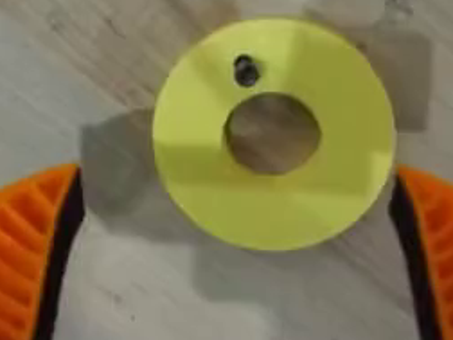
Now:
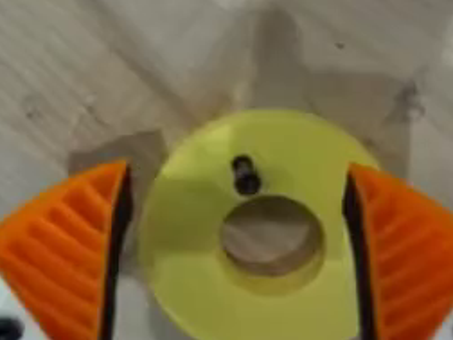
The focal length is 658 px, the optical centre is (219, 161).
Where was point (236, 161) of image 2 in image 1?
[238, 59]
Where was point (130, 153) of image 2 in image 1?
[144, 60]
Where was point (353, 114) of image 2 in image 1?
[346, 18]
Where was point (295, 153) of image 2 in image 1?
[292, 51]
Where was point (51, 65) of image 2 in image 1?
out of view
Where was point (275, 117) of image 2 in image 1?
[273, 18]
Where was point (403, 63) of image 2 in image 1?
out of view
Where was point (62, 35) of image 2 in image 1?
out of view
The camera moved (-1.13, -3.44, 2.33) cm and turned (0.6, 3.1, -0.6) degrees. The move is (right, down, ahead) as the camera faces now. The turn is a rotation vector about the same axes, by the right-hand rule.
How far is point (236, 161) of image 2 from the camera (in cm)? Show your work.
Same point in image 1: (238, 59)
Lens distortion: small
With the camera's turn undone = (238, 59) rotated by (-0.6, -3.1, 0.6) degrees = (203, 66)
Disparity in y = 66 - 161 = -95 px
Pixels from centre = 66 - 161 = -95 px
Depth = (focal length * move down - pixels from centre * move ahead) / disparity = (658 * (-3.44) - (-95) * 2.33) / (-95) = (-2263.52 - (-221.35)) / (-95) = -2042.17 / (-95) = 21.5 cm
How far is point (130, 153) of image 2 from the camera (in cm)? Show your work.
Same point in image 1: (144, 60)
Lens distortion: small
With the camera's turn undone = (144, 60) rotated by (-0.6, -3.1, 0.6) degrees = (109, 65)
Disparity in y = 65 - 153 = -88 px
Pixels from centre = 65 - 161 = -96 px
Depth = (focal length * move down - pixels from centre * move ahead) / disparity = (658 * (-3.44) - (-96) * 2.33) / (-88) = (-2263.52 - (-223.68)) / (-88) = -2039.84 / (-88) = 23.2 cm
